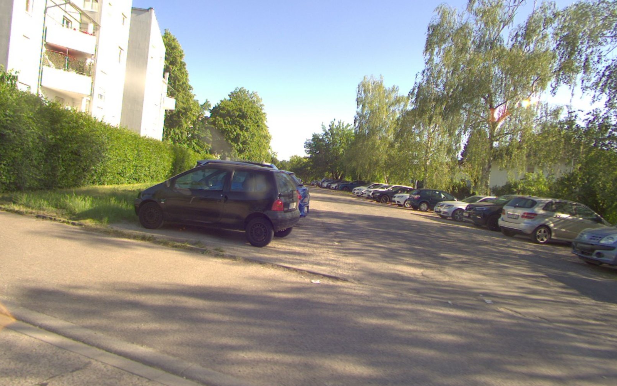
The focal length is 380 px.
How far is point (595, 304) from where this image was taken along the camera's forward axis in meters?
5.80

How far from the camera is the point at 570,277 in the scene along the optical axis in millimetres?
7422

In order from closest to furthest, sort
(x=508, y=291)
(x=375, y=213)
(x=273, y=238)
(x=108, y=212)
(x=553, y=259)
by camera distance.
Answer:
(x=508, y=291) < (x=273, y=238) < (x=108, y=212) < (x=553, y=259) < (x=375, y=213)

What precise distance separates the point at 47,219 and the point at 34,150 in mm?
3873

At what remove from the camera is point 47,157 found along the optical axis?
1101cm

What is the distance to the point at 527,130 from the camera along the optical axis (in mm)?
24452

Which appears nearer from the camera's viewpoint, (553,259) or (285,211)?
(285,211)

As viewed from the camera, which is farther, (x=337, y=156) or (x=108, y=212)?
(x=337, y=156)

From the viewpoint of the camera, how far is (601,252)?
8.45 metres

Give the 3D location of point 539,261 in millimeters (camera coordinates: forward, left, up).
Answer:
(8858, -5310, -1515)

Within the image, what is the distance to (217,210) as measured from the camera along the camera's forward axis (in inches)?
287

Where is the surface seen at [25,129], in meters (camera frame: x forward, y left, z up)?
(10.06, 7.57, 1.63)

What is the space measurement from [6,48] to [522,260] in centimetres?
2729

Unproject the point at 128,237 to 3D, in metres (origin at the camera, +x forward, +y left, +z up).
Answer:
(6.69, 3.19, -0.76)

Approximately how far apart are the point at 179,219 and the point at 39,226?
245 cm

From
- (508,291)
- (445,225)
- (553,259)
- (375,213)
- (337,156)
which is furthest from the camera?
(337,156)

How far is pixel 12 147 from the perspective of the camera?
9.66m

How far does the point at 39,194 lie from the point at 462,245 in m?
11.5

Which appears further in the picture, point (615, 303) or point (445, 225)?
point (445, 225)

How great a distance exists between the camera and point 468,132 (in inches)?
1006

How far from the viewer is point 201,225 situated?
7.46m

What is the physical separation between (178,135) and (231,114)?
1210cm

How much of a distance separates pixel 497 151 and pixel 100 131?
23523 millimetres
